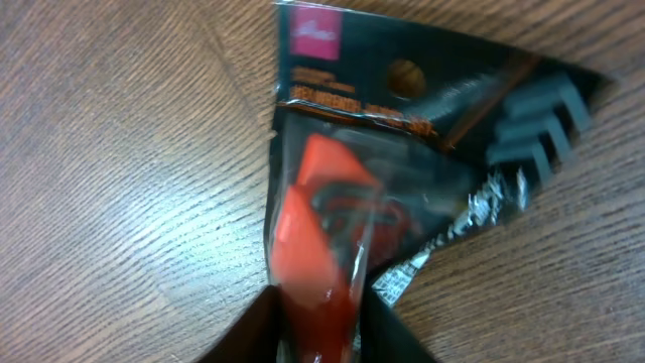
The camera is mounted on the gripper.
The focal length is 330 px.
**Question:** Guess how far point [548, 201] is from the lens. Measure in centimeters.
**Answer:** 9.1 centimeters

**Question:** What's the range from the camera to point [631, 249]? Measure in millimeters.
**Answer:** 86 millimeters

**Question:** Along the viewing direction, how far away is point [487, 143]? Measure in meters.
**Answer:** 0.090 meters

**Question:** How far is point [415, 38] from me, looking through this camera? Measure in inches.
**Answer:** 3.7 inches

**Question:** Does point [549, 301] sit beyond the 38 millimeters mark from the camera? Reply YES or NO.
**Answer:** YES

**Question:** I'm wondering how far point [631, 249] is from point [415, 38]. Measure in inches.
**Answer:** 3.2 inches

